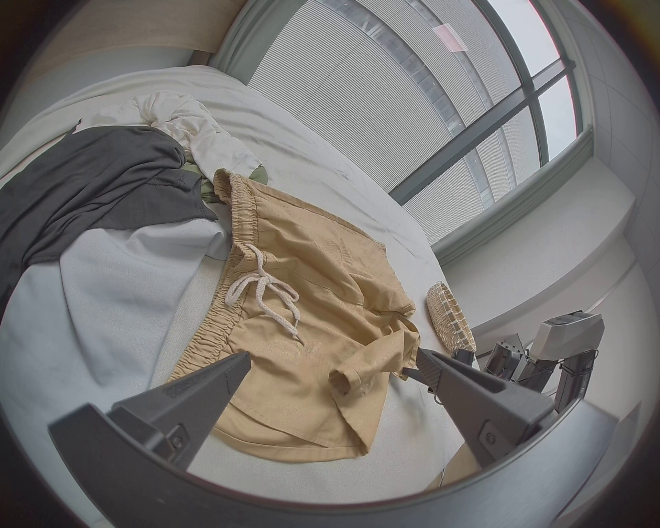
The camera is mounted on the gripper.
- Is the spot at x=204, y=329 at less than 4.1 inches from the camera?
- no
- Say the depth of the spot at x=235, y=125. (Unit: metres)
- 0.354 metres
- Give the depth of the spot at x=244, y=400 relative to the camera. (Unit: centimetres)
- 12.5 centimetres
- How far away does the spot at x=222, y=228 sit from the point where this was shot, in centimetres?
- 18.5 centimetres
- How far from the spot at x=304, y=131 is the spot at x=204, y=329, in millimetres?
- 909 millimetres
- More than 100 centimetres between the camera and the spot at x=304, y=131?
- no
